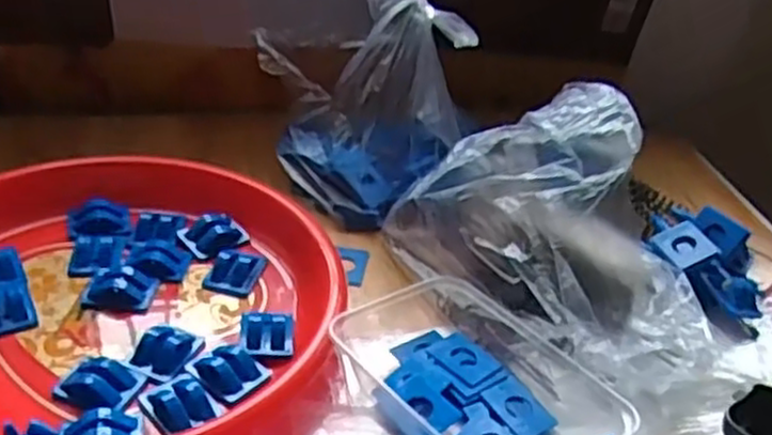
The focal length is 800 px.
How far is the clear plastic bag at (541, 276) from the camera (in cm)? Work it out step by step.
Edges: (525, 113), (665, 394)
Real size ≈ 21.4 cm
Size in the image = √((665 - 525)² + (394 - 113)²) = 314 px
Distance = focal length × real size / size in the image = 800 × 21.4 / 314 = 54.5 cm
